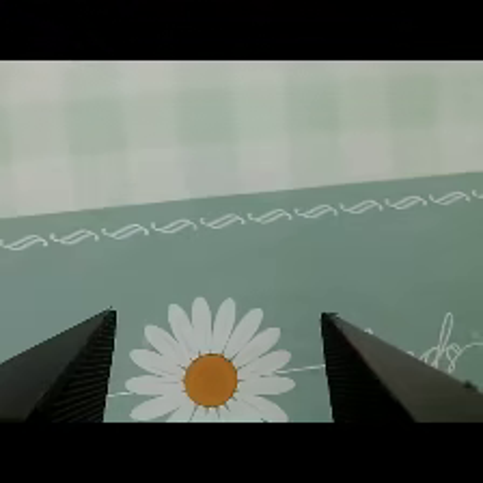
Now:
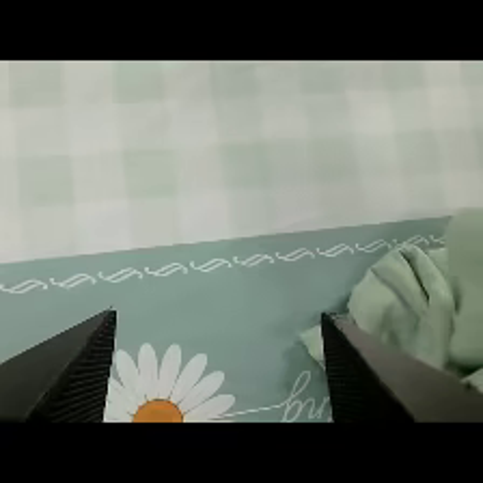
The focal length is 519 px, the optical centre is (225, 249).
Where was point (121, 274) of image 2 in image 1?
[175, 226]
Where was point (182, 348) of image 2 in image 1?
[236, 303]
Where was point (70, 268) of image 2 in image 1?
[121, 218]
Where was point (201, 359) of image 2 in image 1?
[257, 314]
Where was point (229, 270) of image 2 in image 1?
[289, 222]
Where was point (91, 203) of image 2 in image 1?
[143, 149]
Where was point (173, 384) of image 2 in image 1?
[227, 339]
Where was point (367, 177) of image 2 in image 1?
[447, 120]
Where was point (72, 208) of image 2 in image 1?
[123, 153]
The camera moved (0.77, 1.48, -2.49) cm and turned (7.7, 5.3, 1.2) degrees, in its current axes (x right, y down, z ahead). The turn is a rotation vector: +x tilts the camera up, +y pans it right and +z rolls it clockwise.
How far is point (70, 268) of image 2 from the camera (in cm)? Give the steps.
In image 1: (121, 218)
Lens distortion: small
Corrected for the turn = (121, 218) rotated by (-7.7, -5.3, -1.2) degrees = (70, 291)
Disparity in y = 291 - 268 = 23 px
Pixels from centre = 291 - 249 = 42 px
Depth = (focal length * move down - pixels from centre * move ahead) / disparity = (519 * 1.48 - 42 * (-2.49)) / 23 = (768.12 - (-104.58)) / 23 = 872.7 / 23 = 37.9 cm
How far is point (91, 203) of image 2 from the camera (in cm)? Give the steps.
In image 1: (143, 149)
Lens distortion: small
Corrected for the turn = (143, 149) rotated by (-7.7, -5.3, -1.2) degrees = (93, 221)
Disparity in y = 221 - 203 = 18 px
Pixels from centre = 221 - 249 = -28 px
Depth = (focal length * move down - pixels from centre * move ahead) / disparity = (519 * 1.48 - (-28) * (-2.49)) / 18 = (768.12 - 69.72) / 18 = 698.4 / 18 = 38.8 cm
